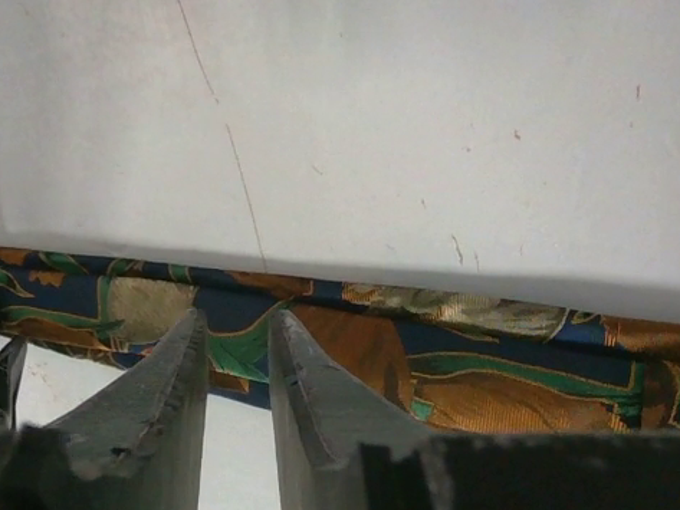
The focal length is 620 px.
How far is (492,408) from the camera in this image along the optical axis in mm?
192

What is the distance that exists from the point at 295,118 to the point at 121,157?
7.4 centimetres

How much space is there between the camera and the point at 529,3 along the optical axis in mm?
178

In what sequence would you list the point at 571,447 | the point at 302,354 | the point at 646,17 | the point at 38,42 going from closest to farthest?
the point at 571,447, the point at 302,354, the point at 646,17, the point at 38,42

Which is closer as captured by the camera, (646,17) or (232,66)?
(646,17)

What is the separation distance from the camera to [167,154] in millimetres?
223

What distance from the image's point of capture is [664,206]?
18.1 cm

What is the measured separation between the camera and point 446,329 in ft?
0.64

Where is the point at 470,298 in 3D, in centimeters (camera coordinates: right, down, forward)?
(3.8, 1.3, 19.6)

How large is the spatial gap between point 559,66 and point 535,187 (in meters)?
0.03

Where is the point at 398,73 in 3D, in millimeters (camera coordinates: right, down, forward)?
(17, -55, 192)

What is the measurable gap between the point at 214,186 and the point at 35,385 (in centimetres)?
14.3

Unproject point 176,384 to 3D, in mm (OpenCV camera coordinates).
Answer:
(-27, 21, 98)

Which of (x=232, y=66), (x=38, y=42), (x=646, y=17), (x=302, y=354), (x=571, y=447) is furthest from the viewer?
(x=38, y=42)

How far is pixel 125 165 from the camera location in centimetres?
23.0

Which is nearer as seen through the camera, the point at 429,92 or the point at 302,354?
the point at 302,354

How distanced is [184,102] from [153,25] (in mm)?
30

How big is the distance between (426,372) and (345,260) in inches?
1.76

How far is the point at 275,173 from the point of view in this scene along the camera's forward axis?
212 millimetres

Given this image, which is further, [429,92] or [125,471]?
[429,92]

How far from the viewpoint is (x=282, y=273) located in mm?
220

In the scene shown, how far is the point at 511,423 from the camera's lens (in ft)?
0.63
